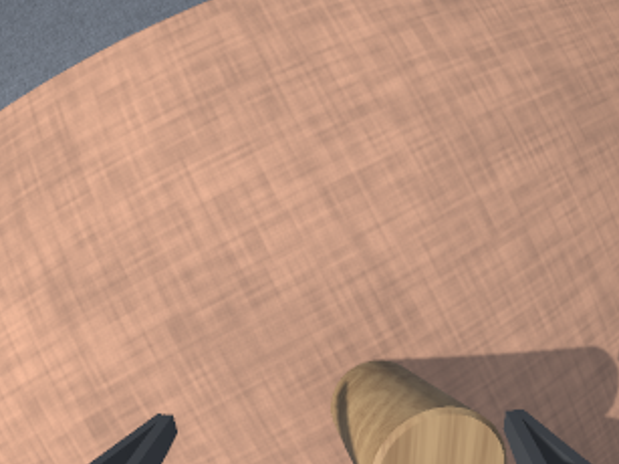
closest to lens, the cylinder at <418, 450> or the spot at <93, 303> - the cylinder at <418, 450>
Euclidean distance the spot at <279, 27> to the spot at <303, 5> - 1.4 cm
distance camera to the spot at <287, 214> - 16.7 cm
the spot at <170, 69> camera distance - 16.9 cm
3D distance between the cylinder at <418, 450> and the spot at <69, 315> - 13.0 cm
d(the spot at <93, 303>, the spot at <170, 69>) - 9.1 cm
